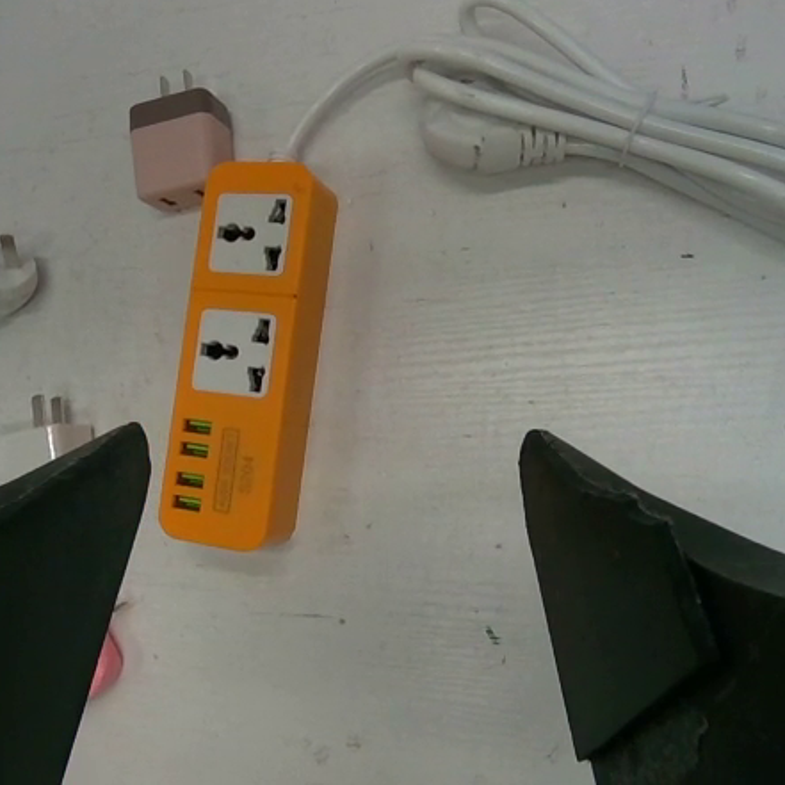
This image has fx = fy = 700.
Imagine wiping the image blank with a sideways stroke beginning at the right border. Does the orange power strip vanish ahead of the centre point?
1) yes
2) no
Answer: 2
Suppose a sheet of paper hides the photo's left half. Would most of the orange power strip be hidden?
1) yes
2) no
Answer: 1
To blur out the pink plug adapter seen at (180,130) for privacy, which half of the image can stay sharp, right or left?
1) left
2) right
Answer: 2
